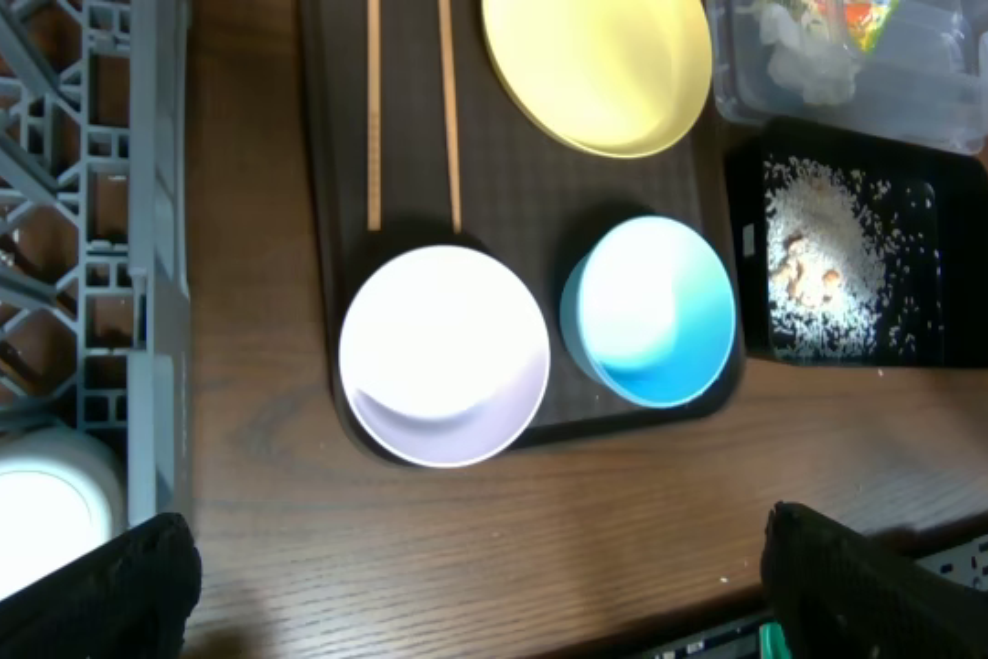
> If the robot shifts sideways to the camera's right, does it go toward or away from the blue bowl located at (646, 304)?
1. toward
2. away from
1
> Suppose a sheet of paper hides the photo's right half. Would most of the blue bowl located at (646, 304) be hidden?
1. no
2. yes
2
